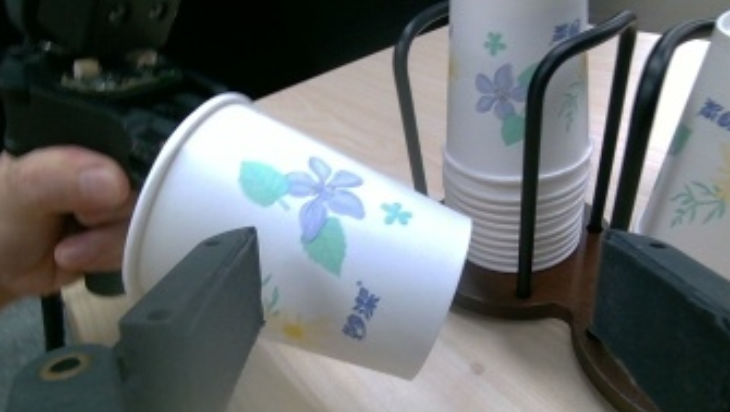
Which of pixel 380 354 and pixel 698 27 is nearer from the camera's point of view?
pixel 380 354

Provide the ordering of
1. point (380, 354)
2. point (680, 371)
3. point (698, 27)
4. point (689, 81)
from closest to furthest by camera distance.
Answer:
point (680, 371)
point (380, 354)
point (698, 27)
point (689, 81)

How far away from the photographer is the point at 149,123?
0.551 feet

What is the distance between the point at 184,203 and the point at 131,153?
0.06 m

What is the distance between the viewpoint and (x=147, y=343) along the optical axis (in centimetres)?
6.3

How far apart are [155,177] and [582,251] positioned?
0.21m

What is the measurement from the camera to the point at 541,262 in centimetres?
23.3

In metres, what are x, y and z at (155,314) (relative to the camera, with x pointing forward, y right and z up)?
(0.066, -0.029, -0.015)

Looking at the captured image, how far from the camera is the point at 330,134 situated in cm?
43.7

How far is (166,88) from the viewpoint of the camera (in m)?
0.19

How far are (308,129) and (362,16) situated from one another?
2.371 ft

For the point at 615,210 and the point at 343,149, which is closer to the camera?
the point at 615,210

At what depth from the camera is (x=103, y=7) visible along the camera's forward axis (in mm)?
162

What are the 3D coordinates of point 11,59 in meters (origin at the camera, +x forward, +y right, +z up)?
(0.176, -0.126, 0.052)

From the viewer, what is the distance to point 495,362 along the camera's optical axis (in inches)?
8.33

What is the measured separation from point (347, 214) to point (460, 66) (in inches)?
4.25

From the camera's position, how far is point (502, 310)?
0.737ft

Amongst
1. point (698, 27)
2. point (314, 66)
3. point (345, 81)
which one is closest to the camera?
point (698, 27)

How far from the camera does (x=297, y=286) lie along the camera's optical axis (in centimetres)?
12.1

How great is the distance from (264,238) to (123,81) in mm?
101

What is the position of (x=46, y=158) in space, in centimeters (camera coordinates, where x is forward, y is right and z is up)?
(16.2, -10.5, 1.6)

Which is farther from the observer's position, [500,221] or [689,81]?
[689,81]

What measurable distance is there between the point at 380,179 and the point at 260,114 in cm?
4.0
